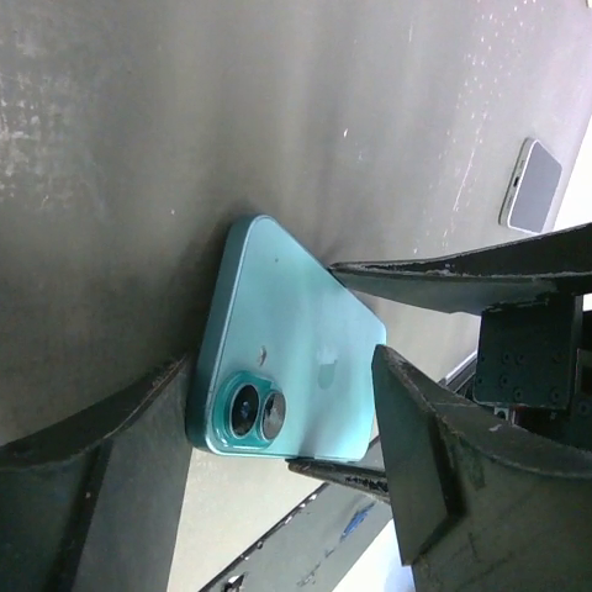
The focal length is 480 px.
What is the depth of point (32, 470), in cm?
5.3
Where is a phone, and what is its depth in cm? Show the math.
Pixel: (281, 389)
Opposite edges: (270, 455), (317, 260)
Apparent size = √((317 − 270)² + (455 − 260)²) = 201 px
Actual size ≈ 6.9 cm
Depth = focal length × actual size / apparent size = 480 × 6.9 / 201 = 16.5 cm
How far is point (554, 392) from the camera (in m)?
0.171
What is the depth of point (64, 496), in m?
0.060
